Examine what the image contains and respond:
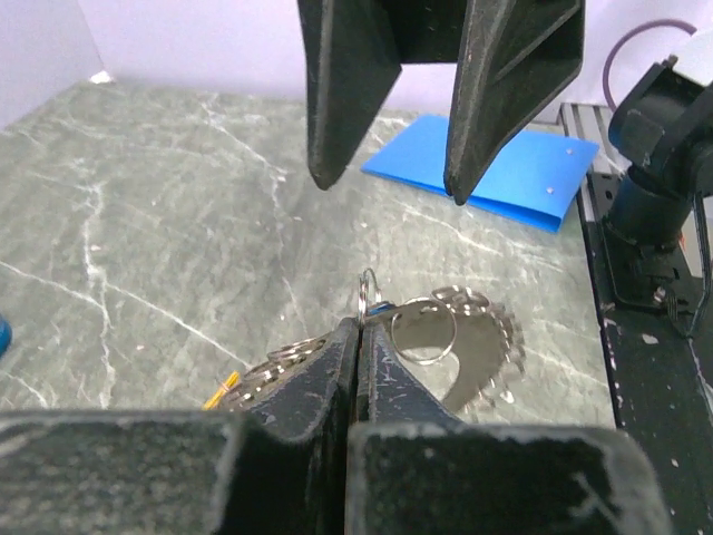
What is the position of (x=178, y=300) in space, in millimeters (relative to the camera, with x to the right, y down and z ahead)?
(-147, 27, 407)

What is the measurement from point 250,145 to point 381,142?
16.0 centimetres

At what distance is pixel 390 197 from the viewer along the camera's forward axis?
0.507 meters

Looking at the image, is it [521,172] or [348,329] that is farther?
[521,172]

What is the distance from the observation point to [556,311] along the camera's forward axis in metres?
0.385

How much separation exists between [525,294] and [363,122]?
270 millimetres

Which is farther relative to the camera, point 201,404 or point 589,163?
point 589,163

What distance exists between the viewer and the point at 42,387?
0.349 metres

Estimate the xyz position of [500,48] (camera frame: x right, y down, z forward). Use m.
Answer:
(0.042, -0.064, 0.138)

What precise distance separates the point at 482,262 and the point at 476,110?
309 millimetres

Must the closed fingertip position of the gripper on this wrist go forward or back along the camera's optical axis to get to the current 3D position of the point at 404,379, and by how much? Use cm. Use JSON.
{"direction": "back", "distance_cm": 5.5}

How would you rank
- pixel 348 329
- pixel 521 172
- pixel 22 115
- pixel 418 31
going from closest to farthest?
pixel 348 329
pixel 418 31
pixel 521 172
pixel 22 115

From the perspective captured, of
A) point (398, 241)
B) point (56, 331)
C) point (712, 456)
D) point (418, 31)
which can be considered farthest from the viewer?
point (398, 241)

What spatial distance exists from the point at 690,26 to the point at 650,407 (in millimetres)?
506

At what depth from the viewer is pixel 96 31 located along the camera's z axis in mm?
752

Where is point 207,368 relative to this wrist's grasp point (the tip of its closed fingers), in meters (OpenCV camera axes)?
(-0.111, 0.055, 0.207)

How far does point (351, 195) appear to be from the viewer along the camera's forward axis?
510 mm

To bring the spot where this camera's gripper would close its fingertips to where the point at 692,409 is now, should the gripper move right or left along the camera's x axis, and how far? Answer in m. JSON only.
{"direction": "right", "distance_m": 0.228}

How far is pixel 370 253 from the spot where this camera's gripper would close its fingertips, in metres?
0.295

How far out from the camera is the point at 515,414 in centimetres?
32.0

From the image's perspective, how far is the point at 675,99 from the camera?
340mm

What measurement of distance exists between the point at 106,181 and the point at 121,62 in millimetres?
343

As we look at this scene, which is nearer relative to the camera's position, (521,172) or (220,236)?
(220,236)

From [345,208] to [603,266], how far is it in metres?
0.250

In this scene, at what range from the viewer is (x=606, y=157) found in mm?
551

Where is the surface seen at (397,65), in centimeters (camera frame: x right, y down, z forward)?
(1.7, -8.4, 20.0)

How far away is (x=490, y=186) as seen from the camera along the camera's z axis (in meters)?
0.488
